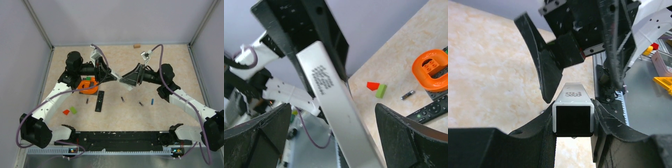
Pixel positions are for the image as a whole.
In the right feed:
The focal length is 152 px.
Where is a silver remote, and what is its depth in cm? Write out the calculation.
Location: (572, 121)
Endpoints: (552, 109), (594, 109)
Span in pixels = 594 − 552 = 42 px
True span ≈ 2.9 cm
Distance from the camera = focal length × true span ÷ span in pixels = 152 × 2.9 ÷ 42 = 10.5 cm
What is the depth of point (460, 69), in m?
0.466
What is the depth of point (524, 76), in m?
0.532
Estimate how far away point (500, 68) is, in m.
0.519
